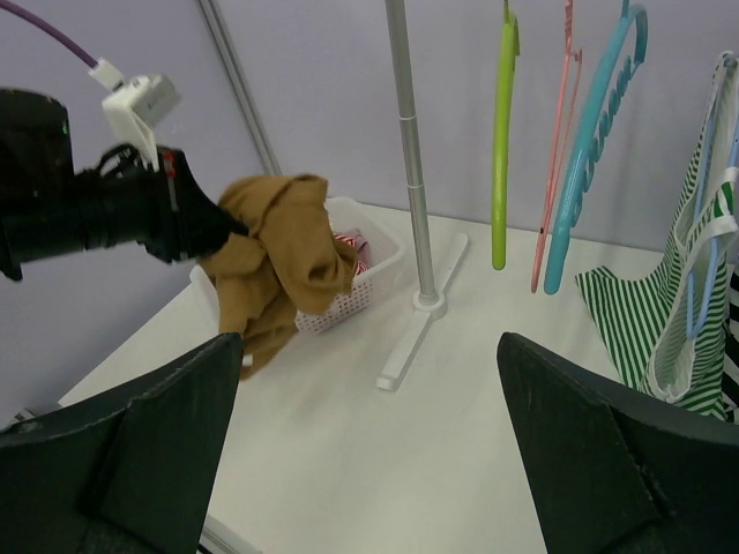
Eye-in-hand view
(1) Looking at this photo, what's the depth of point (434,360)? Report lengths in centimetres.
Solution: Roughly 70.5 centimetres from the viewpoint.
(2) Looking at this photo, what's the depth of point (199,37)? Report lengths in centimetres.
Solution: Roughly 92.3 centimetres from the viewpoint.
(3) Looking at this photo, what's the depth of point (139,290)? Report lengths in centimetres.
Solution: Roughly 94.3 centimetres from the viewpoint.
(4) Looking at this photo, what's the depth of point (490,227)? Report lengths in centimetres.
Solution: Roughly 92.5 centimetres from the viewpoint.
